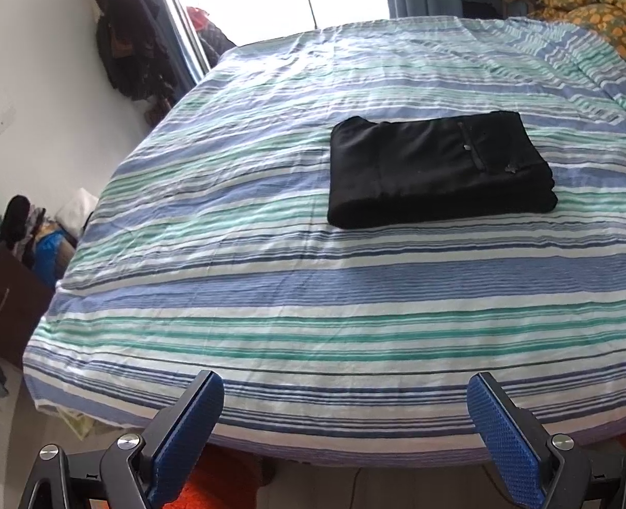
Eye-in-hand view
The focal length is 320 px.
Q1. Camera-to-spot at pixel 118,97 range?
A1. 1711 millimetres

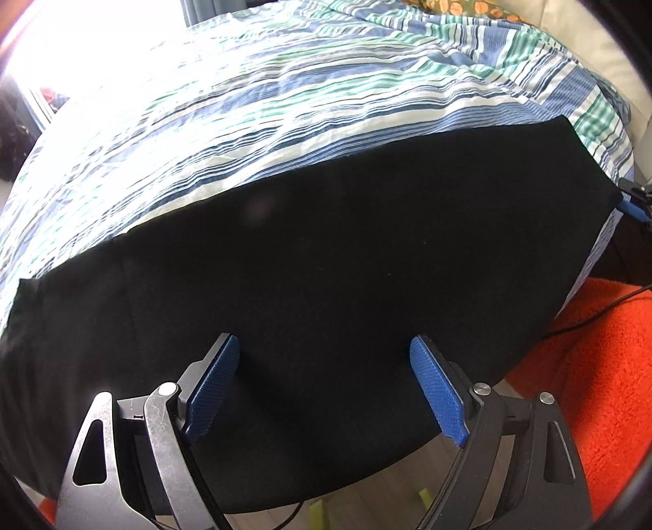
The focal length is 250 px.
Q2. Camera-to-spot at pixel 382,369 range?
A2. 124 millimetres

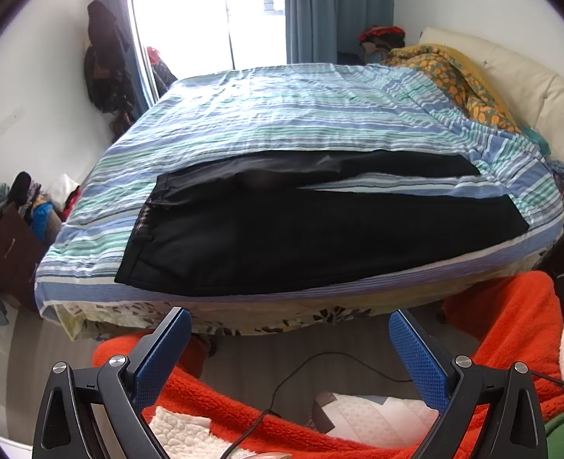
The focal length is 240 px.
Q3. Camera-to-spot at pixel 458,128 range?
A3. 685 millimetres

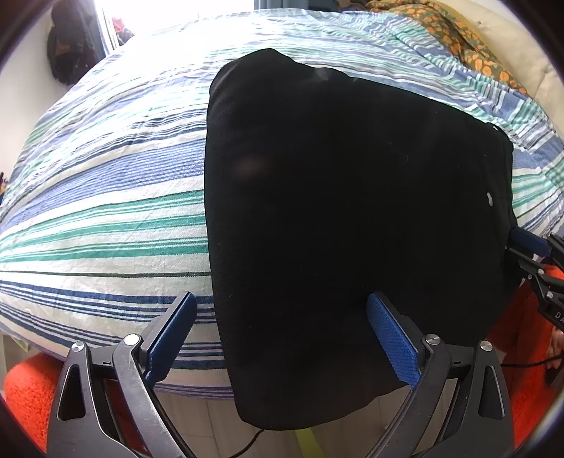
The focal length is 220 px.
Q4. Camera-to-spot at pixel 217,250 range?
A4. 116 millimetres

